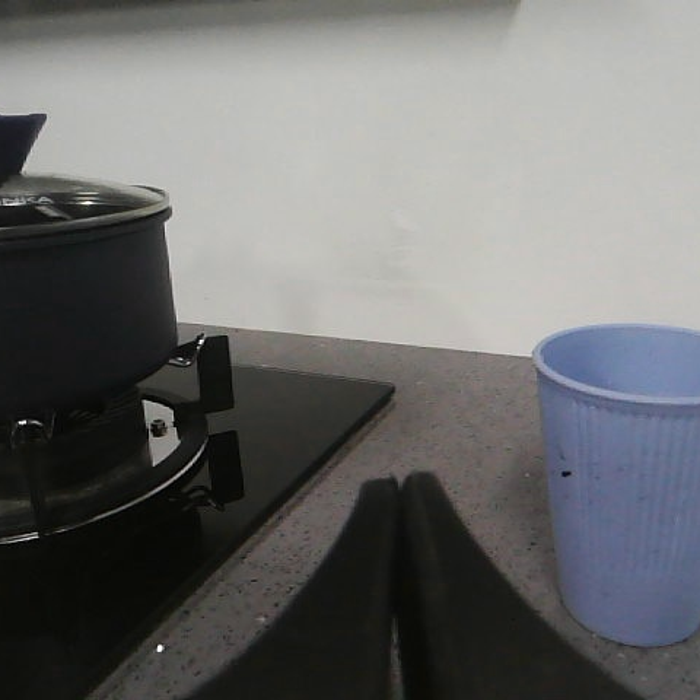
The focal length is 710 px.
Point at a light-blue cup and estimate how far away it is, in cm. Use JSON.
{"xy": [651, 407], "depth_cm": 22.7}
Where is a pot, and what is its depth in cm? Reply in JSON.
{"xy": [57, 314], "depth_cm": 32.9}
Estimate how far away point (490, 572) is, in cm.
7.7
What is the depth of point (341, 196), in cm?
60.0
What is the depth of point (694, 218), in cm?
51.4
